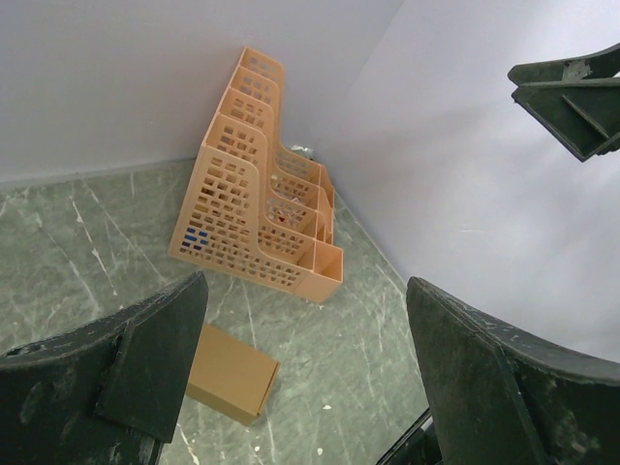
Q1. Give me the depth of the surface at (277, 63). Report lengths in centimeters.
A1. I'd say 74.1cm.

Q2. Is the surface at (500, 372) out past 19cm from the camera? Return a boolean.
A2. false

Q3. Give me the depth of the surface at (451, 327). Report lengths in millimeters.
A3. Depth: 108mm.

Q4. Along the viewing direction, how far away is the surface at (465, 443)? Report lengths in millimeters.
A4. The camera is 101mm from the surface at (465, 443).

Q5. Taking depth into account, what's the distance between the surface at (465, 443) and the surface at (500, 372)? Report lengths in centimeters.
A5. Somewhere around 3.2cm.

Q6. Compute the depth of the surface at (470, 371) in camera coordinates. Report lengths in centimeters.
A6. Close to 9.7cm.

